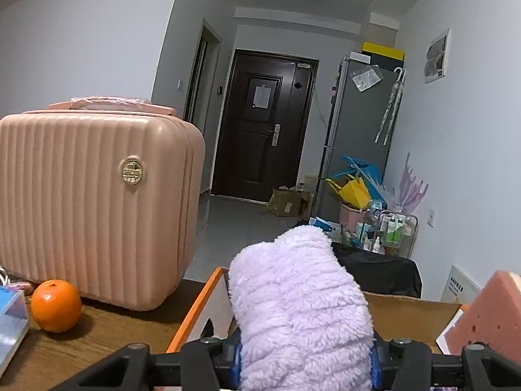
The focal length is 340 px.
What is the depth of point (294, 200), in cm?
414.2
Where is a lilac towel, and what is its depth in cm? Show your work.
Position in the image: (303, 317)
Edges: (241, 330), (370, 317)
Apparent size = √((370 - 241)² + (330 - 317)²) = 130 px
Real size ≈ 4.6 cm
Depth = focal length × real size / apparent size = 340 × 4.6 / 130 = 12.0 cm
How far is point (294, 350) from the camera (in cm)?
10.2
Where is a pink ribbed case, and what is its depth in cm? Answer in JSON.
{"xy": [72, 216], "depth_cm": 31.6}
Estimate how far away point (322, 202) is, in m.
3.004
